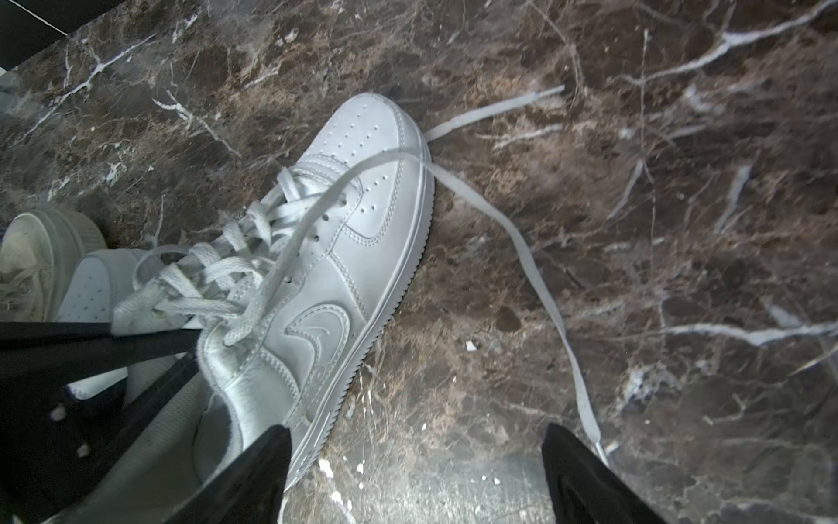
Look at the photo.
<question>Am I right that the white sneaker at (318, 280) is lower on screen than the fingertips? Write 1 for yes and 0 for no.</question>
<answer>0.</answer>
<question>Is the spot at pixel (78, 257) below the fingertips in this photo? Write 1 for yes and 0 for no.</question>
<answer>0.</answer>
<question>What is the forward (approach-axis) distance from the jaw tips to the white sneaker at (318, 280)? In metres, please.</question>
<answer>Close to 0.090 m.</answer>
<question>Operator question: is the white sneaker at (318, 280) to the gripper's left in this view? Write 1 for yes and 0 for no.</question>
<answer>1</answer>
